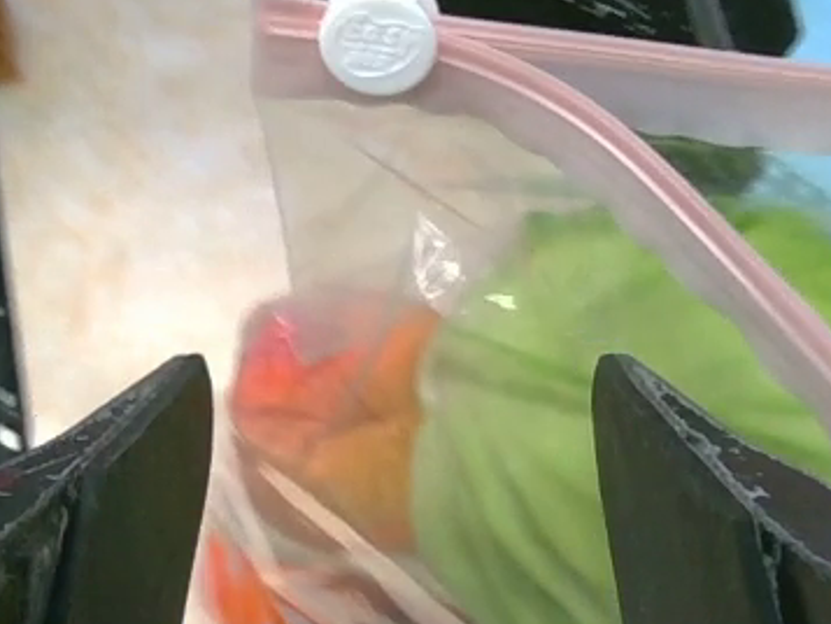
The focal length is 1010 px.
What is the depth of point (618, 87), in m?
0.17
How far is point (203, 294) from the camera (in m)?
0.47
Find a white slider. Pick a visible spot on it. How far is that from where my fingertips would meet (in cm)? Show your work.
Where the fingertips would meet: at (402, 377), depth: about 14.9 cm
White slider: at (375, 26), depth: about 14.4 cm
Forward = object depth - fingertip depth = 14.4 - 14.9 = -0.5 cm
Right of the fingertips: about -0.4 cm
Down from the fingertips: about -5.0 cm
Total distance = sqrt(forward^2 + right^2 + down^2) = sqrt((-0.5)^2 + (-0.4)^2 + (-5.0)^2) = 5.0 cm
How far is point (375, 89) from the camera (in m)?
0.15
